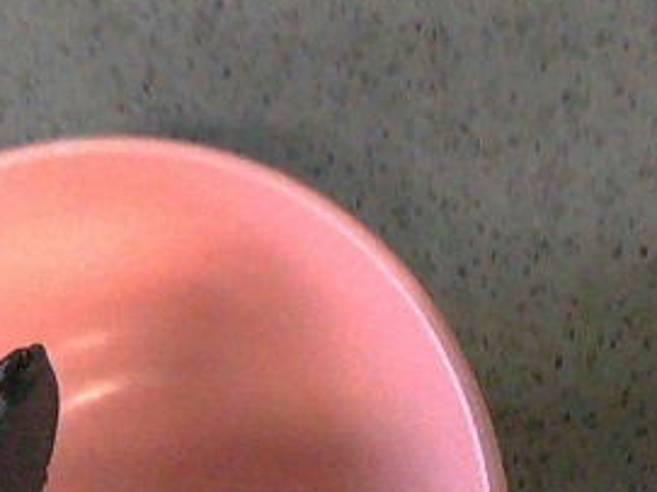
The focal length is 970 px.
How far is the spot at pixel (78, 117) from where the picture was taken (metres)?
0.237 metres.
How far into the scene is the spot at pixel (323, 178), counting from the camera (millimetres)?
219 millimetres.
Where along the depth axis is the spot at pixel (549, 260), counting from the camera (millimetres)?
202 millimetres.
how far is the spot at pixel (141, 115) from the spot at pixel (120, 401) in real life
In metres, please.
0.071 metres.
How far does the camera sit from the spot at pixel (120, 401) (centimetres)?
20.3 centimetres.
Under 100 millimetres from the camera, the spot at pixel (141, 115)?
No.
